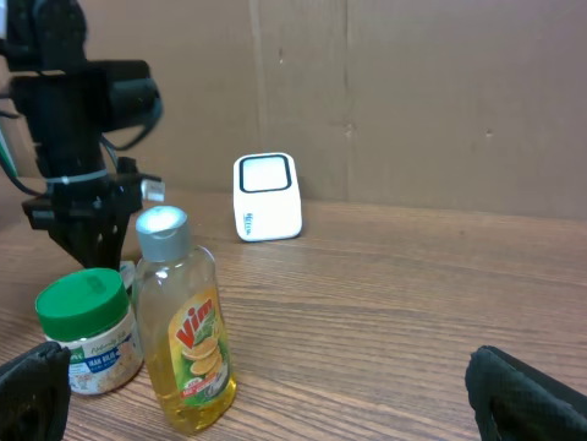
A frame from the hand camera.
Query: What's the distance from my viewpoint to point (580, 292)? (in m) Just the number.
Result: 0.406
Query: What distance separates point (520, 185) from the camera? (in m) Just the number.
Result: 0.553
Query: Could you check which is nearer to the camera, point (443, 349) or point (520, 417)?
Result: point (520, 417)
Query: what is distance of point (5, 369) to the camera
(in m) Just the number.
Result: 0.074
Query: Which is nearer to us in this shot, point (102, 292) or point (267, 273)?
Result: point (102, 292)
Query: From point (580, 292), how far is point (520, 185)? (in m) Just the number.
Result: 0.190
